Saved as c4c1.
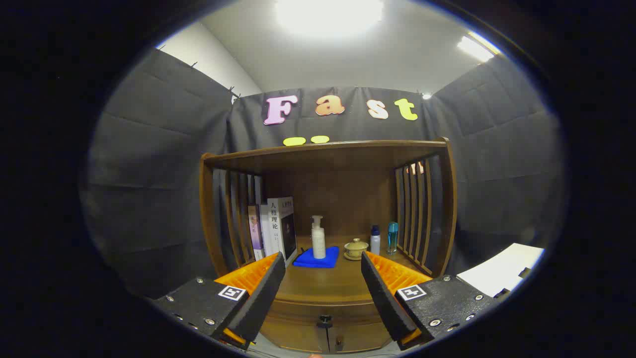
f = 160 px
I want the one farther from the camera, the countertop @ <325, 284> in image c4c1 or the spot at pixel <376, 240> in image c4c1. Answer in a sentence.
The farther one is the spot at pixel <376, 240> in image c4c1.
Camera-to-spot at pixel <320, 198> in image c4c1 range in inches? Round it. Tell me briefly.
About 24 in from the camera.
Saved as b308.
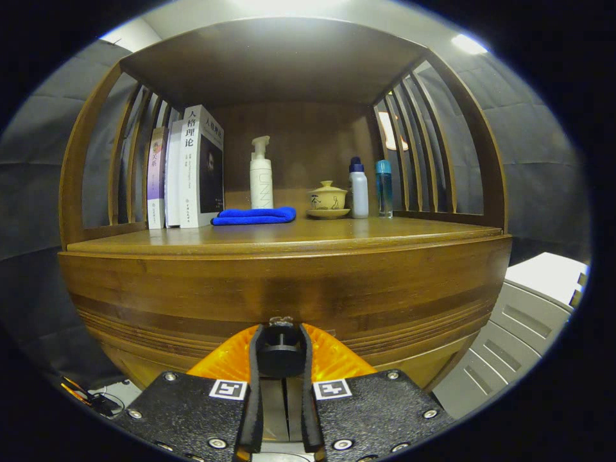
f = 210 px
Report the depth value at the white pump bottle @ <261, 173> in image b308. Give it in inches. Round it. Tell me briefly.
15 in, roughly.
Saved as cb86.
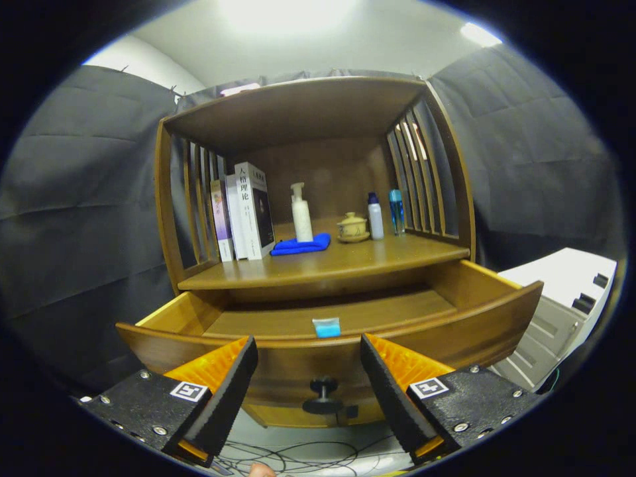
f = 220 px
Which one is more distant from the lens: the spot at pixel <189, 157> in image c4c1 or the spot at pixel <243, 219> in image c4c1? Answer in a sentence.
I think the spot at pixel <189, 157> in image c4c1.
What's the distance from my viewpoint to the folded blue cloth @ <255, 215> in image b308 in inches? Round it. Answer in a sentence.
Its depth is about 14 in.
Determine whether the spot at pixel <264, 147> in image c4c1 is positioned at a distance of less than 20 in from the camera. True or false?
false
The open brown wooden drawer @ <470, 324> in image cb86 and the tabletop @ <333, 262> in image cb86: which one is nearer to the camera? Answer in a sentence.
The closer one is the open brown wooden drawer.
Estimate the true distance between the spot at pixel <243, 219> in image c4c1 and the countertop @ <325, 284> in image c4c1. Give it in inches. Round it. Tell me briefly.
approx 13 in
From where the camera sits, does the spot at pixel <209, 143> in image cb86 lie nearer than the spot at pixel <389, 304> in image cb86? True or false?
false
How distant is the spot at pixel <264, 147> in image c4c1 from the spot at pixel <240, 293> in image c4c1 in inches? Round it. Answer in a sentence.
I'd say 45 in.
